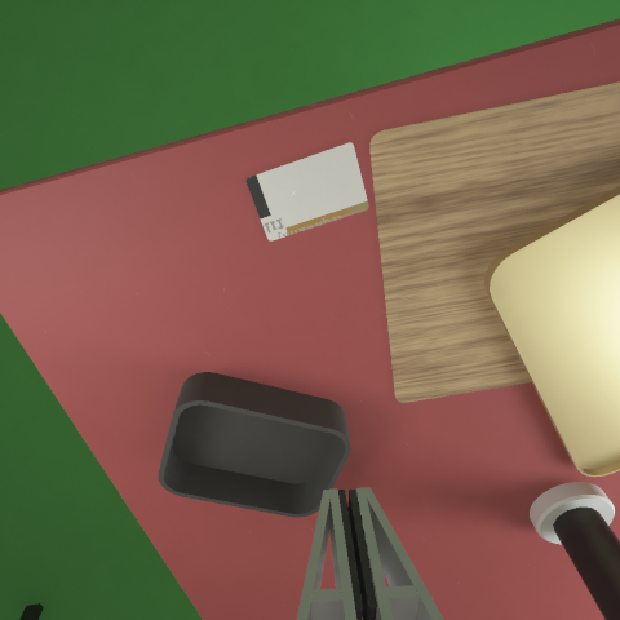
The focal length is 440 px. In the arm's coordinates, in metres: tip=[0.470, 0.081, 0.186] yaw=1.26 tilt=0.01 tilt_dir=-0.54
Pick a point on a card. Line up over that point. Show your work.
Card: at (309, 191)
Going straight down, the gripper lands at: (305, 225)
Gap right in the picture ≈ 0.003 m
Gap up in the picture ≈ 0.027 m
Picture right, in the arm's axes = (cos(yaw), sin(yaw)) = (cos(1.26), sin(1.26)) = (0.306, 0.952)
Picture up, in the arm's axes = (-sin(yaw), cos(yaw)) = (-0.952, 0.306)
Move = gap right × picture right + gap up × picture up = 0.003 × (0.306, 0.952) + 0.027 × (-0.952, 0.306) = (-0.025, 0.011) m
New position = tip + move = (0.470, 0.081) + (-0.025, 0.011) = (0.445, 0.092) m
Length of the move = √((-0.025)² + 0.011²) = 0.027 m
Lined up before the move (within 0.02 m)? 0.027 ≥ 0.02, so no
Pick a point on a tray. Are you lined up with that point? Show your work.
Tray: at (253, 446)
Going straight down, the gripper lands at: (305, 225)
Gap right in the picture ≈ -0.058 m
Gap up in the picture ≈ -0.241 m
Picture right, in the arm's axes = (cos(yaw), sin(yaw)) = (cos(1.26), sin(1.26)) = (0.306, 0.952)
Picture up, in the arm's axes = (-sin(yaw), cos(yaw)) = (-0.952, 0.306)
Move = gap right × picture right + gap up × picture up = -0.058 × (0.306, 0.952) + (-0.241) × (-0.952, 0.306) = (0.212, -0.129) m
New position = tip + move = (0.470, 0.081) + (0.212, -0.129) = (0.682, -0.048) m
Length of the move = √(0.212² + (-0.129)²) = 0.248 m
Lined up (within 0.02 m)? 0.248 ≥ 0.02, so no
